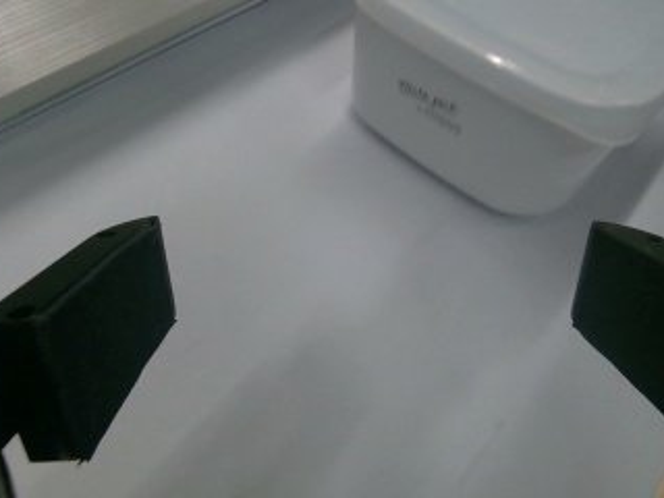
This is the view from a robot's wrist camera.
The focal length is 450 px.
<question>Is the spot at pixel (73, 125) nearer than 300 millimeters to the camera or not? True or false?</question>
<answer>True.</answer>
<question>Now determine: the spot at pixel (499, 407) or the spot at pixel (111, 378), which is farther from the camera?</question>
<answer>The spot at pixel (499, 407).</answer>
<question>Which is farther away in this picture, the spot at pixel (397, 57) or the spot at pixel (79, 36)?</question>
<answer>The spot at pixel (79, 36).</answer>
